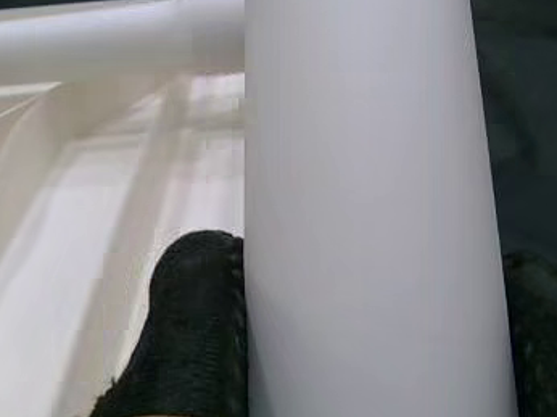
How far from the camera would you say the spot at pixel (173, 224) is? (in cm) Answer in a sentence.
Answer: In camera coordinates, the spot at pixel (173, 224) has a depth of 25.8 centimeters.
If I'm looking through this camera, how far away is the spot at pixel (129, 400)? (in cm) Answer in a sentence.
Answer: From the viewpoint of this photo, the spot at pixel (129, 400) is 6.1 centimeters away.
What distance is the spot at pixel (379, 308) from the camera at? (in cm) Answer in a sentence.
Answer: The range from the camera to the spot at pixel (379, 308) is 7.1 centimeters.
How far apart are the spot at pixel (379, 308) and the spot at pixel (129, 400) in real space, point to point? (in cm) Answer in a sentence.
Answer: The spot at pixel (379, 308) and the spot at pixel (129, 400) are 2.8 centimeters apart.
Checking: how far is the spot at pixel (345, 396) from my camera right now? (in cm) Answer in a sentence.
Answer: The spot at pixel (345, 396) sits 6.8 centimeters from the camera.
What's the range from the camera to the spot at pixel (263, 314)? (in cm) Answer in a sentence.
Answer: The depth of the spot at pixel (263, 314) is 7.7 centimeters.
